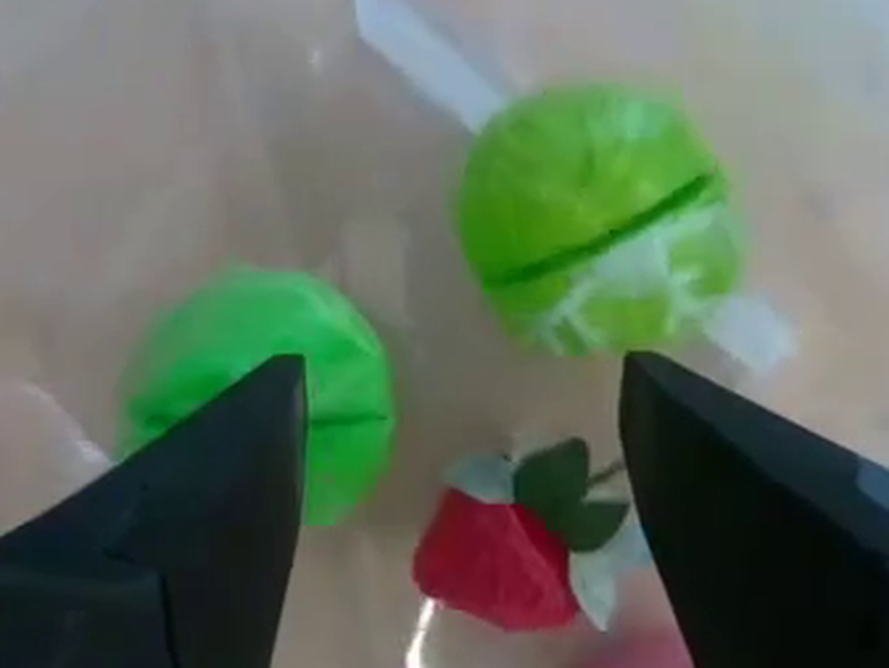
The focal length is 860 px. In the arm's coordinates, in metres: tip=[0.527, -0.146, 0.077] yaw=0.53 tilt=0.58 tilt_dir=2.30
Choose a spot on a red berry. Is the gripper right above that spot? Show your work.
Red berry: pixel (491, 561)
Going straight down, the gripper lands at: (486, 403)
Offset right in the picture ≈ 0.001 m
Offset up in the picture ≈ -0.028 m
Picture right, in the arm's axes = (cos(yaw), sin(yaw)) = (cos(0.53), sin(0.53)) = (0.863, 0.506)
Picture up, in the arm's axes = (-sin(yaw), cos(yaw)) = (-0.506, 0.863)
Move = offset right × picture right + offset up × picture up = 0.001 × (0.863, 0.506) + (-0.028) × (-0.506, 0.863) = (0.015, -0.024) m
Target = tip + move = (0.527, -0.146) + (0.015, -0.024) = (0.542, -0.170) m
Length of the move = √(0.015² + (-0.024)²) = 0.028 m
Lined up (within 0.02 m)? 0.028 ≥ 0.02, so no
